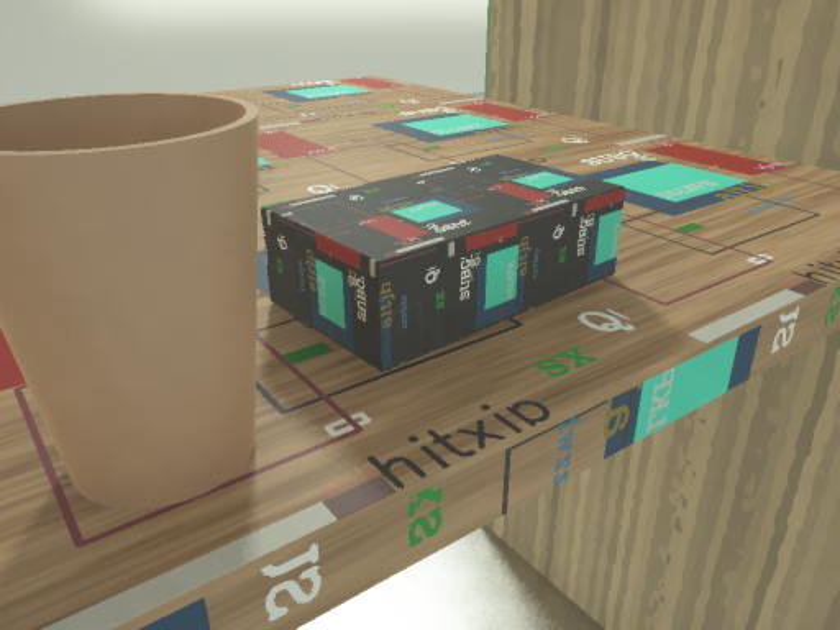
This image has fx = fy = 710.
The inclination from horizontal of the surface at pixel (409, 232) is 0 deg.
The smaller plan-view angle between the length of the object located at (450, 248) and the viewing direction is 50 deg.
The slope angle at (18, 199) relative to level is 83 deg.
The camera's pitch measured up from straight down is 64 deg.
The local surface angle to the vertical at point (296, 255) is 0 deg.
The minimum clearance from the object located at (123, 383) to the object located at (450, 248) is 0.044 m.
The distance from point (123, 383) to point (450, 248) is 0.122 m.
